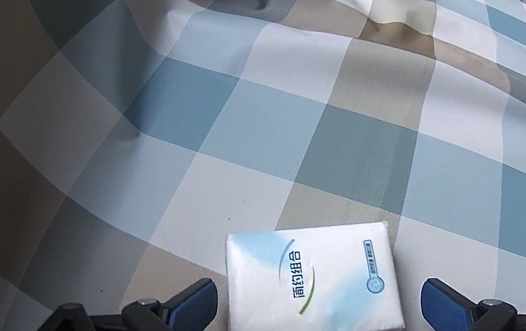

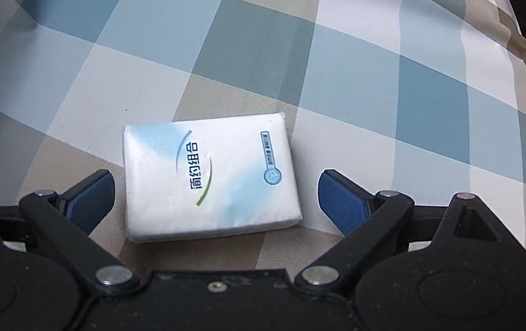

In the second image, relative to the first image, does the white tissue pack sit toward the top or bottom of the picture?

top

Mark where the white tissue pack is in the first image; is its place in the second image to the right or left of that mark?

left

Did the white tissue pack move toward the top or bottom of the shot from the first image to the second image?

top

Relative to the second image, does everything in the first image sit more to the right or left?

right

